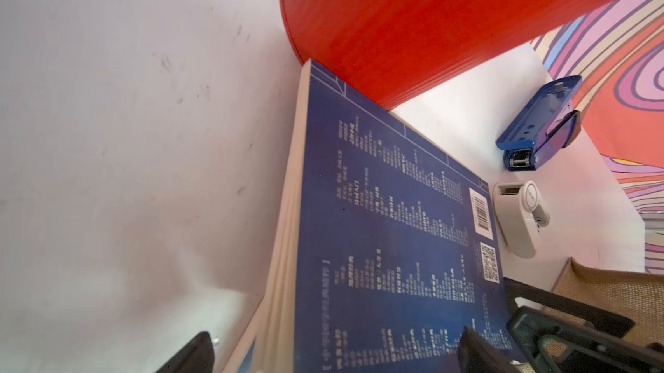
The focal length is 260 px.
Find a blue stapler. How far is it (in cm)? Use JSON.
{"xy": [541, 127], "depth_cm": 25.1}
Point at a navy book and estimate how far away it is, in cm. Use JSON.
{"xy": [384, 231], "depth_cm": 12.5}
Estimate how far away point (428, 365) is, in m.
0.124
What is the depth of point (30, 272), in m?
0.088
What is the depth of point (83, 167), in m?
0.097
